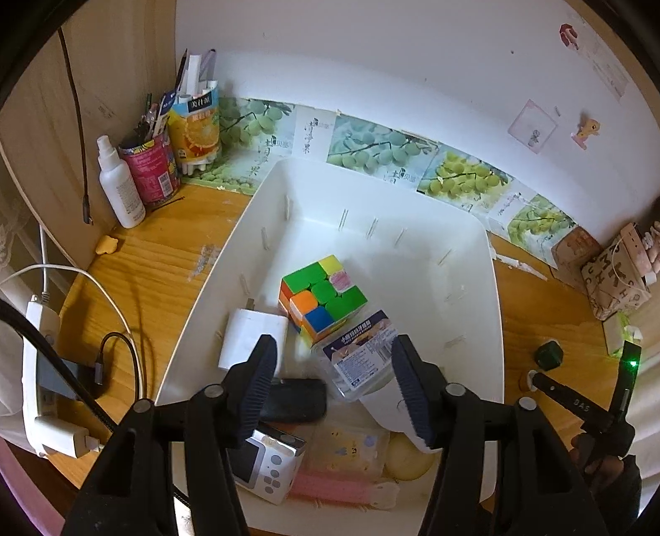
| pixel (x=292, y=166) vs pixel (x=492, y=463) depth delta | 0.14 metres. |
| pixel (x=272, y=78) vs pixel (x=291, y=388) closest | Pixel (x=291, y=388). |
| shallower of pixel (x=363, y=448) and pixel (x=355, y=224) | Pixel (x=363, y=448). |
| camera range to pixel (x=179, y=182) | 0.32 metres. |
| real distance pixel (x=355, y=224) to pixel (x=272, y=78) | 0.24 metres. |
